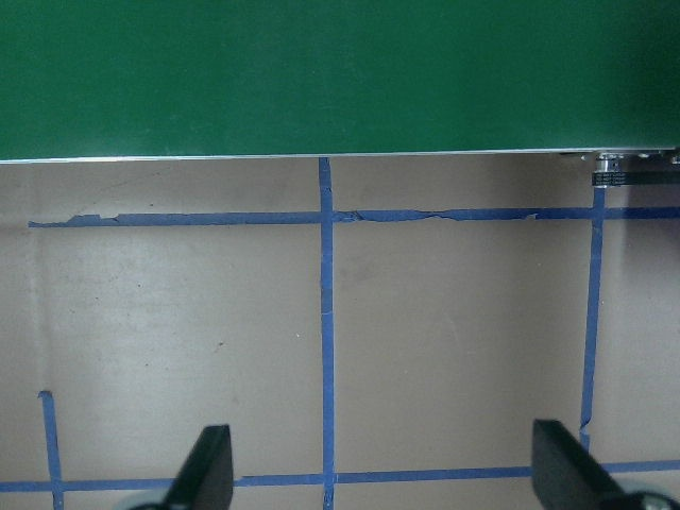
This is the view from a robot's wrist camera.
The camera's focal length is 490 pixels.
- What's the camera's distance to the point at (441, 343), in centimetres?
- 44.7 centimetres.
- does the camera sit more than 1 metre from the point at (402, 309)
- No.
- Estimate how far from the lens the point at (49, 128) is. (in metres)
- 0.334 metres.
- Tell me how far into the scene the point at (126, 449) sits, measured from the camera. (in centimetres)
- 45.1 centimetres.
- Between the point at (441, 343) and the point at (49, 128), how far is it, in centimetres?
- 35.2 centimetres.
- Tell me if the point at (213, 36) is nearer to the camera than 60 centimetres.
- Yes.
